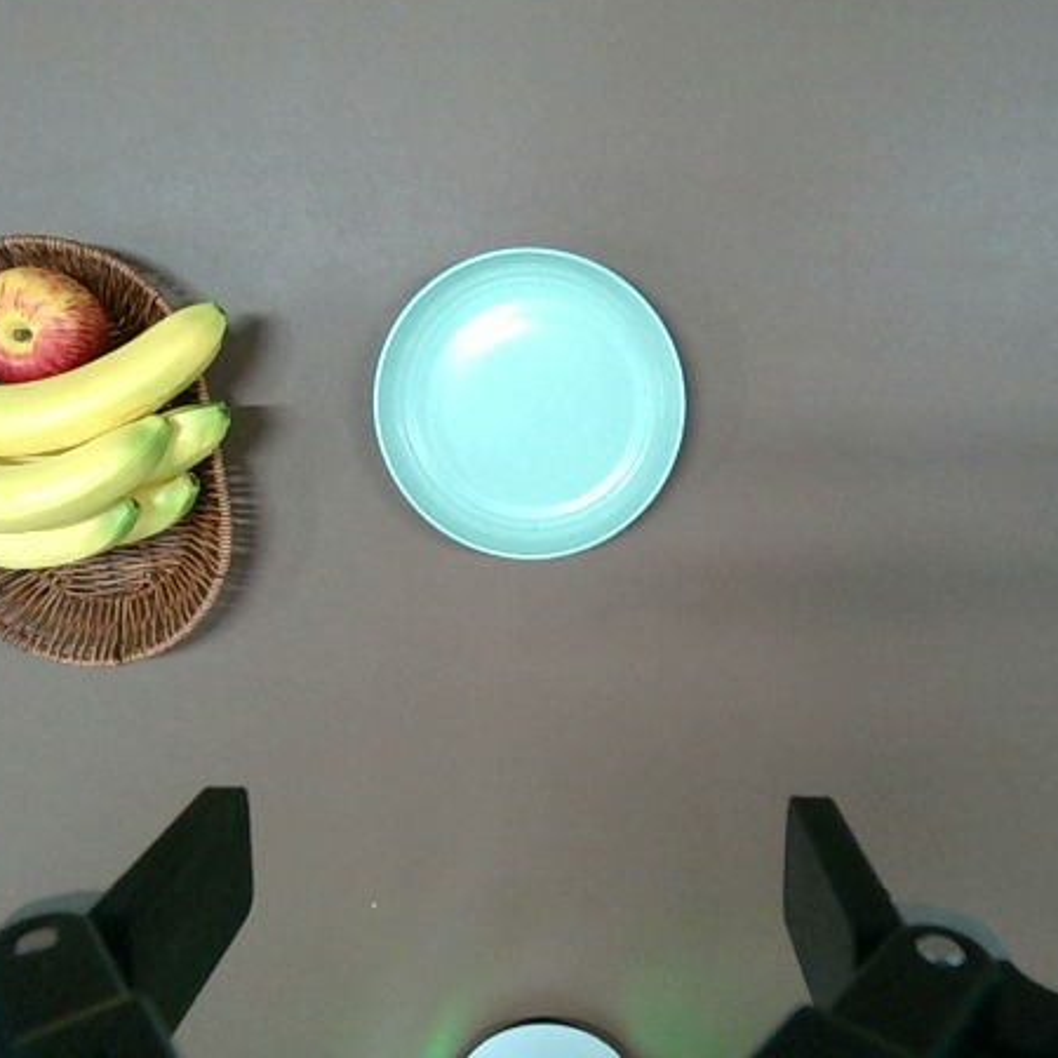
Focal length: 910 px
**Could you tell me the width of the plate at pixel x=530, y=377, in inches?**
7.8

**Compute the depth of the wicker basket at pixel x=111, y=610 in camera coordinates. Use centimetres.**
62.2

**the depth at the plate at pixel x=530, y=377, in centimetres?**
59.5

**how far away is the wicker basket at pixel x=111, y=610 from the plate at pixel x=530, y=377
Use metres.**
0.329

